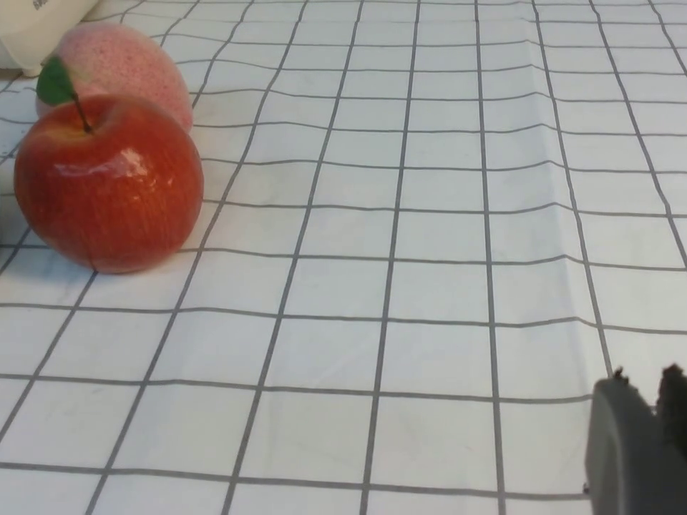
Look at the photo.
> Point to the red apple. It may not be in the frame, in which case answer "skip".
107,187
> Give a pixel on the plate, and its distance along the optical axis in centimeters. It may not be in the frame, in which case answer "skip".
skip
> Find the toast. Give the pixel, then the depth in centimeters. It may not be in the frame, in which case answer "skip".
skip
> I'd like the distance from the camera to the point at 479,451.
Along the camera's viewing axis, the point at 479,451 is 23.6 cm out.
